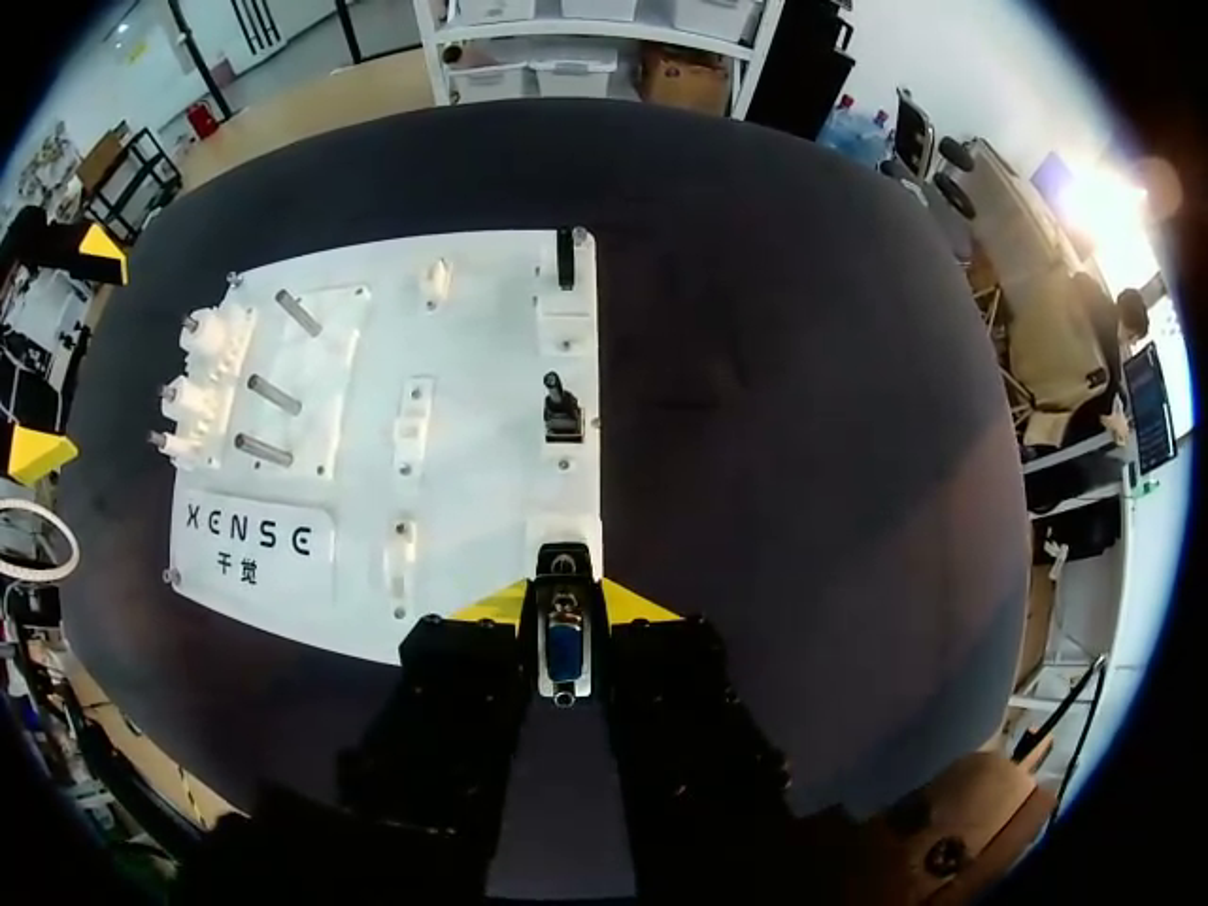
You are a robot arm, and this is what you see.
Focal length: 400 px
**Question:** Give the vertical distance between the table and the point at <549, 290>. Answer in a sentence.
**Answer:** Its height is 2.5 centimetres.

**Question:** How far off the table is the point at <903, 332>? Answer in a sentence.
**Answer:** Its height is 0.0 centimetres.

